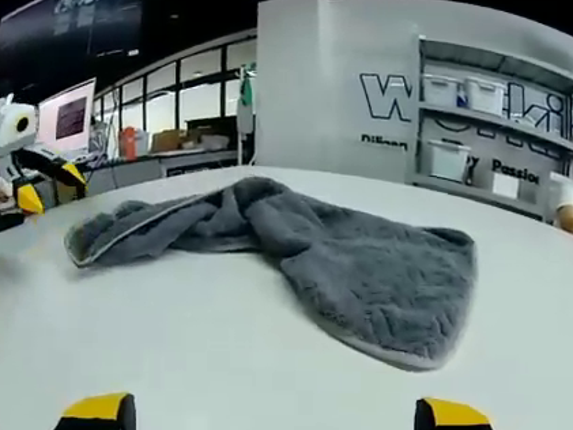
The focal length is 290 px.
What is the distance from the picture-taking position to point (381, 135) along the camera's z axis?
2455 mm

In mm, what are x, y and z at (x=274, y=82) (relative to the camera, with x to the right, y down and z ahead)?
(-115, -1422, 2825)

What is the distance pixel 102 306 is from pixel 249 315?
5.66 inches

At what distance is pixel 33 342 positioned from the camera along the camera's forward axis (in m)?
0.155

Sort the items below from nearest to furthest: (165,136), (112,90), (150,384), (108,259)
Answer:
(150,384) → (108,259) → (165,136) → (112,90)

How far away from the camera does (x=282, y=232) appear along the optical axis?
324mm

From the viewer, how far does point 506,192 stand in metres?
1.681

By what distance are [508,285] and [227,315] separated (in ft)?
1.128

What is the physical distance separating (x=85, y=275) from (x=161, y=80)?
522.4cm

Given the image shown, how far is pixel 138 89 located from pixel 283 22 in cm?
357.6

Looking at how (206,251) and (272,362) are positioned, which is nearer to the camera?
(272,362)

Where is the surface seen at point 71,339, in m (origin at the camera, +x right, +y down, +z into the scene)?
(-0.177, 0.094, 0.170)

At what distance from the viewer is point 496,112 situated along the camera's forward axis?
151.7 centimetres

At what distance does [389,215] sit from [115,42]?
886mm

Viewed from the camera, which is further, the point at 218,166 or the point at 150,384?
the point at 218,166

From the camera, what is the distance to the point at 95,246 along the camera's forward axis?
294mm

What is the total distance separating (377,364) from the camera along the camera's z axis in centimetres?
17.1

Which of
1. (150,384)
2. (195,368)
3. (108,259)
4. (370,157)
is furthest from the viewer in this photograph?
(370,157)

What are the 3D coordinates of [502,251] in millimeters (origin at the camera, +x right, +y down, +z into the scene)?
(383, 45, 401)

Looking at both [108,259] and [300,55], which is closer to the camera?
[108,259]

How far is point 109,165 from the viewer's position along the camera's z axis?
1.887 metres

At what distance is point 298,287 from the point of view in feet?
0.837

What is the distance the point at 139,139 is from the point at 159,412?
2.783 m
